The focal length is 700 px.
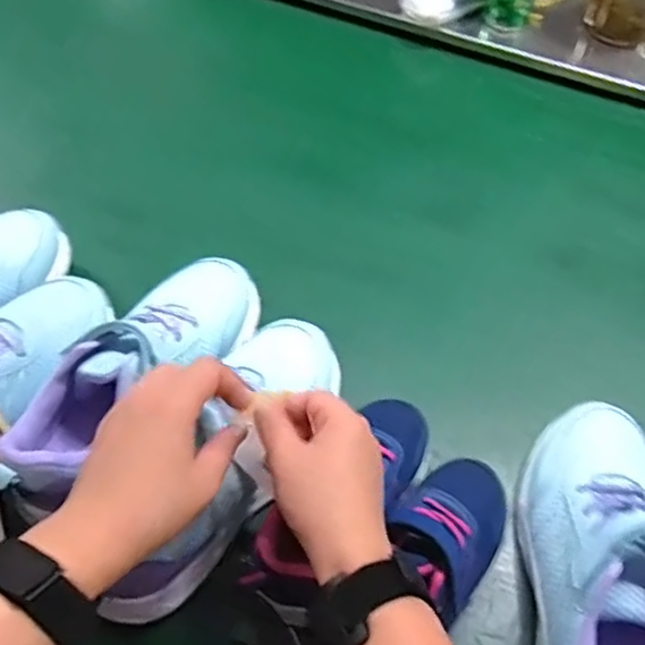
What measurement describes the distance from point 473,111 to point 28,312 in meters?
0.55

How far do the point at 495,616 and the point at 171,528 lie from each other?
0.23 m

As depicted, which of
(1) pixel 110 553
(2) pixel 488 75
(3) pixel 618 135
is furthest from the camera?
(2) pixel 488 75

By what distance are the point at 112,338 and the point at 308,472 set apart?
0.20 m

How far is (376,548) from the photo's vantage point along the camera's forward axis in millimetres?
327

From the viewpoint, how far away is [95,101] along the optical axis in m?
0.77

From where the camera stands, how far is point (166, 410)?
0.35m

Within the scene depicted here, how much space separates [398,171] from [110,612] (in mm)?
576

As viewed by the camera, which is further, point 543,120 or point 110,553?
point 543,120

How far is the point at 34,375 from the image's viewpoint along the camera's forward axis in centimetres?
50.6

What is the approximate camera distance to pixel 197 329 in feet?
1.69

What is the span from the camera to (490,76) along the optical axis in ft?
2.72

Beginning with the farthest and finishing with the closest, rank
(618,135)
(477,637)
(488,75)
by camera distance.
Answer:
(488,75) → (618,135) → (477,637)

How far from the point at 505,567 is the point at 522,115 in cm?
54.0

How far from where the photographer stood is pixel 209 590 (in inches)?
18.12

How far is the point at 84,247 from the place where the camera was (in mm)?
738

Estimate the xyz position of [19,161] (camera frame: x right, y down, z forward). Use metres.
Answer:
(-0.306, -0.162, 0.747)

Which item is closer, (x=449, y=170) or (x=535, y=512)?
(x=535, y=512)

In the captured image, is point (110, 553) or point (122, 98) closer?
point (110, 553)

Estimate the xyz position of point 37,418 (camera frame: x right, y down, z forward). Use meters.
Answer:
(-0.188, 0.065, 0.474)

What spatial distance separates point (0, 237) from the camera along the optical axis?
23.11 inches

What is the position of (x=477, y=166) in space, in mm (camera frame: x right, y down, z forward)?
(180, -179, 813)

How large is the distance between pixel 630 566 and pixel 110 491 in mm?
302
